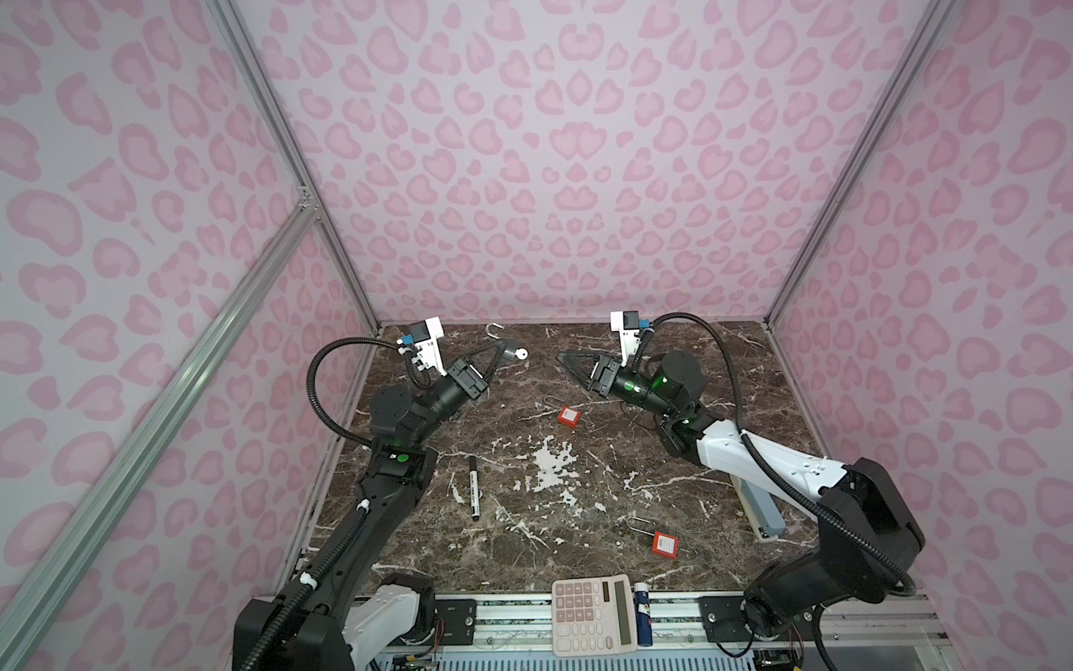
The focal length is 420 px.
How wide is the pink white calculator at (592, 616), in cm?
14.7
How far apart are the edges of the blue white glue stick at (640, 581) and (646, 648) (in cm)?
10.0
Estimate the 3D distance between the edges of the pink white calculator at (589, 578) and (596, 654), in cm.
11.3
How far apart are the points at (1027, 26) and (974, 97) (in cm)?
9.5
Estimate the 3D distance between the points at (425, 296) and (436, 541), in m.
0.667
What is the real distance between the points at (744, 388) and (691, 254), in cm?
37.5
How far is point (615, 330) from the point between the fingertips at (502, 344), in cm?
18.4
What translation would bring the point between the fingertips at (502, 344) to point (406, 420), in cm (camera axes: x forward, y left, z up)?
-13.6, 10.9, -10.3
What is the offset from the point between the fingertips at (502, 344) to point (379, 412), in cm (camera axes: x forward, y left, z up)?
-14.0, 14.2, -9.2
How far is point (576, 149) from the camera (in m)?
0.903
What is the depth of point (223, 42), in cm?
71.4
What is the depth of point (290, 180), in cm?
89.7
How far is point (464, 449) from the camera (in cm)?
97.1
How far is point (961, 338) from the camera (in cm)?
71.6
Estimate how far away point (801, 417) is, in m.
1.025
